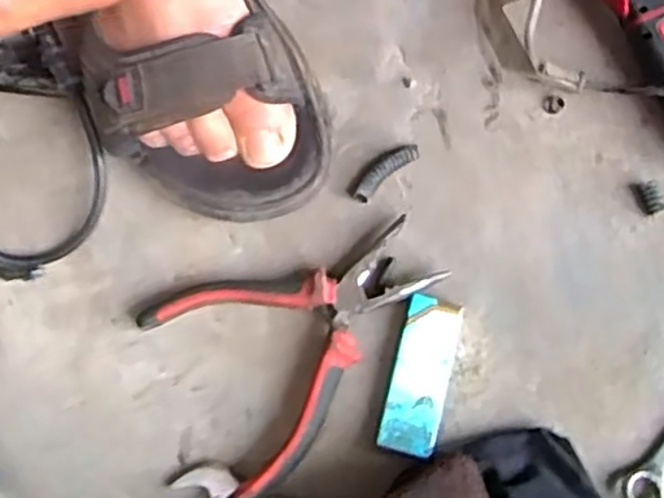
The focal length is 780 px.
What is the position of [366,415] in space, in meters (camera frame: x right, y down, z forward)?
(0.018, 0.081, 0.401)

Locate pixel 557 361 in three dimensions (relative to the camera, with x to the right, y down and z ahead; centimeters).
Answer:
(11.3, 5.5, 39.5)

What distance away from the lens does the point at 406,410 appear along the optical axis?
1.258ft

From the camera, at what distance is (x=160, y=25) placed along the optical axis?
1.268 feet

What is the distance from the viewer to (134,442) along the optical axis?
405 millimetres

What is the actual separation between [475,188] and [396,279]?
0.213 feet

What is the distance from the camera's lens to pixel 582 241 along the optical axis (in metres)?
0.407

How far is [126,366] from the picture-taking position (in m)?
0.415

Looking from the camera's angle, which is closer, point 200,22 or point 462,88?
point 200,22

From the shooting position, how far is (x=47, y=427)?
1.347 feet

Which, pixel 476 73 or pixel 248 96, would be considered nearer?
pixel 248 96

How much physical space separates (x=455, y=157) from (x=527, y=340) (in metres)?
0.104

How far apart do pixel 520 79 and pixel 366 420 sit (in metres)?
0.203

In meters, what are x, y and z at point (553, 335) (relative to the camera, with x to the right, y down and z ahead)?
(0.112, 0.043, 0.397)

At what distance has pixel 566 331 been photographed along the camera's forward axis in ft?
1.301

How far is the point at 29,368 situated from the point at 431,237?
216 mm

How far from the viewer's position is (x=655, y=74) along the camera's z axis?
403mm

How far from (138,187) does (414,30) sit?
0.182 meters

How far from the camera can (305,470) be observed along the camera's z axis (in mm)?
395

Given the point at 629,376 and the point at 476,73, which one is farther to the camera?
the point at 476,73

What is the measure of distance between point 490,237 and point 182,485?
19.4 centimetres
